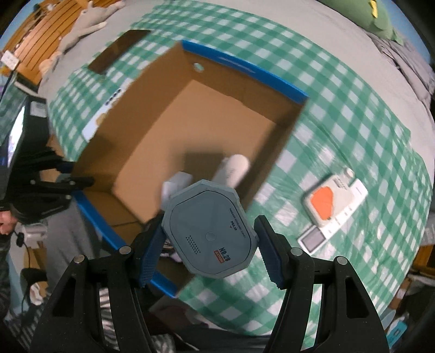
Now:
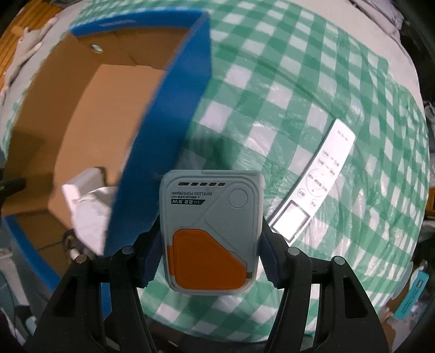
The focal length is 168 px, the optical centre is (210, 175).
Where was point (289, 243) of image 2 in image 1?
hidden
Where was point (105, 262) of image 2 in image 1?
on the gripper
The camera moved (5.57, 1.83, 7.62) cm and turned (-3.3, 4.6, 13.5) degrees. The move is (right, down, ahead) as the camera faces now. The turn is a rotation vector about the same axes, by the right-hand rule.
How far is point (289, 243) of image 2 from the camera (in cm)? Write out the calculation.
Match in image 1: hidden, so can't triangulate
Estimated depth ~ 18.0 cm
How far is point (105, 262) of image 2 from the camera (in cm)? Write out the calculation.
Match in image 1: it moves with the camera, so can't triangulate
Estimated depth ~ 7.0 cm
